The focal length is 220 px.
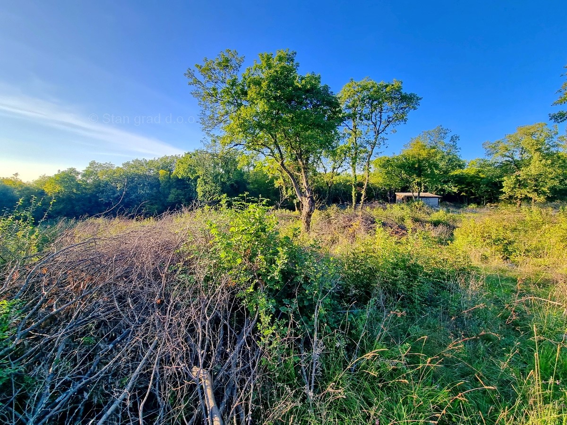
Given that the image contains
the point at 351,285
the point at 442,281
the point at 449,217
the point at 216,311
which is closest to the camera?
the point at 216,311

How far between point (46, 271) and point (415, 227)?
1042 cm

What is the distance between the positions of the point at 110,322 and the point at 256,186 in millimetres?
23560

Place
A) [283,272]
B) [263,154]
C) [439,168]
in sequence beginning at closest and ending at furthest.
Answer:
[283,272]
[263,154]
[439,168]

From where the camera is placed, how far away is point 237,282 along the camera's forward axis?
2355 mm

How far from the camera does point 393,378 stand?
2.04 metres

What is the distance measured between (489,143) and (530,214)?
2541 centimetres

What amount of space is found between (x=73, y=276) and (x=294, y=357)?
103 inches

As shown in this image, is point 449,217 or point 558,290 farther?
point 449,217

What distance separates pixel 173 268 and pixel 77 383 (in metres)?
1.20

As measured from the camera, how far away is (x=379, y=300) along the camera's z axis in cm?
296

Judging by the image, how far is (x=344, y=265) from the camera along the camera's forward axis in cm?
346

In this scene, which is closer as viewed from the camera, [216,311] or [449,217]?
[216,311]

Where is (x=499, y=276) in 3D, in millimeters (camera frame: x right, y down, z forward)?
(4531, 1355, 4559)

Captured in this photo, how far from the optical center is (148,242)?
3.20 m

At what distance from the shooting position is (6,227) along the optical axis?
3.25 m

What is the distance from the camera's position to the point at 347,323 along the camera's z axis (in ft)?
8.32

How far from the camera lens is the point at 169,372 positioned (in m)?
1.79

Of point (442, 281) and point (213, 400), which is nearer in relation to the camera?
point (213, 400)

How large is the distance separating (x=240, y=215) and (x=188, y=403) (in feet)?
5.89

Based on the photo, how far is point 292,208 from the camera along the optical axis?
24.0 m

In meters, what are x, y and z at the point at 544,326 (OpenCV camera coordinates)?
(3.40, 1.49, 2.83)

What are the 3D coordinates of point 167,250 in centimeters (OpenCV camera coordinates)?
(-167, 54, 312)
